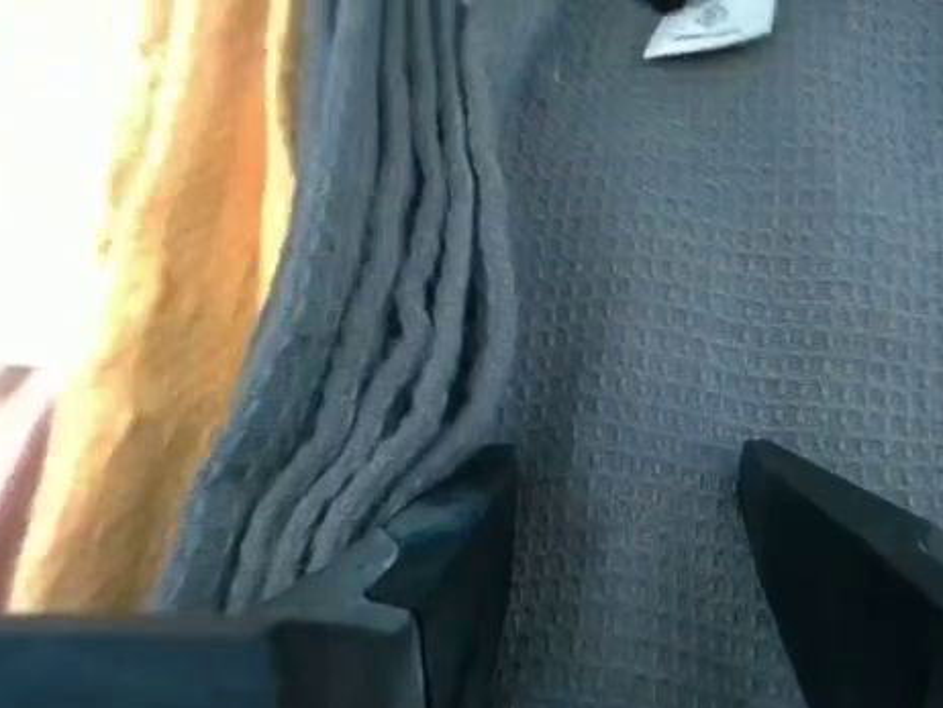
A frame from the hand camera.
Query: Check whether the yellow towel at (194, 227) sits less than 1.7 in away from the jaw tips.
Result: No
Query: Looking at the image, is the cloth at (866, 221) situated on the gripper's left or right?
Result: right
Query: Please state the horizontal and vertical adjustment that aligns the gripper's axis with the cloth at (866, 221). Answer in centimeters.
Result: right 4.5, up 3.8
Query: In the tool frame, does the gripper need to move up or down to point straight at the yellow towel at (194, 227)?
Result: up
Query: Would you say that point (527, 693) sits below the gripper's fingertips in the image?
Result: Yes
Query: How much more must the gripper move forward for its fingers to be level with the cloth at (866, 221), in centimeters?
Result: 2.9
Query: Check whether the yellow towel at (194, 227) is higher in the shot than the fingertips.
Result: Yes
